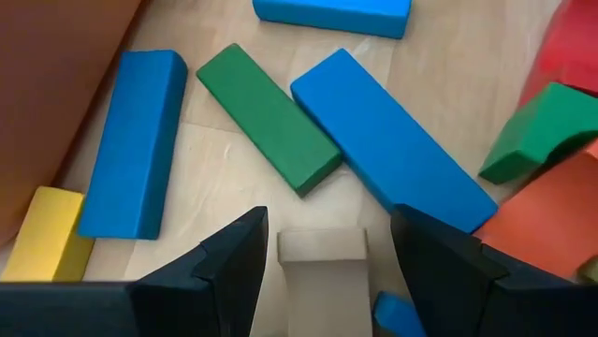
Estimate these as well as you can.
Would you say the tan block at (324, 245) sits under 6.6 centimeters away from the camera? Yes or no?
No.
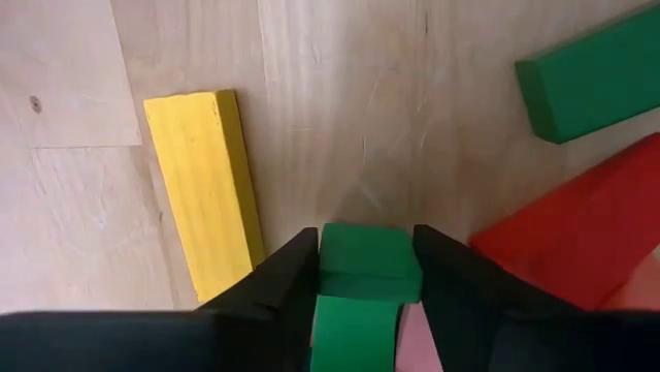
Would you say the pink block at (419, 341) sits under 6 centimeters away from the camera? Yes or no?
No.
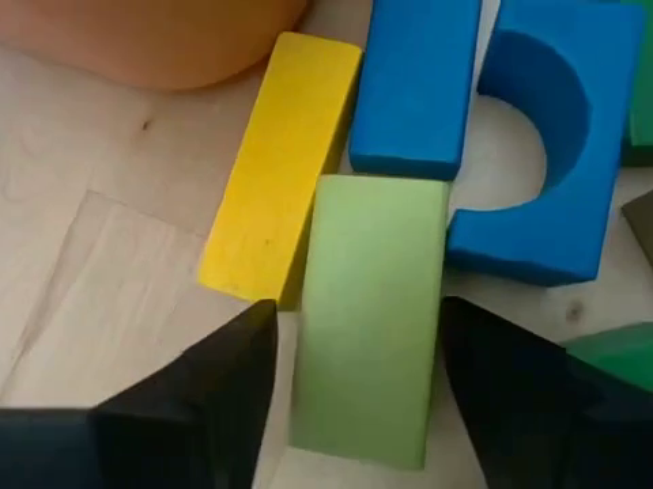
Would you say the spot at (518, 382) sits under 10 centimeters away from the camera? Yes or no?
Yes.
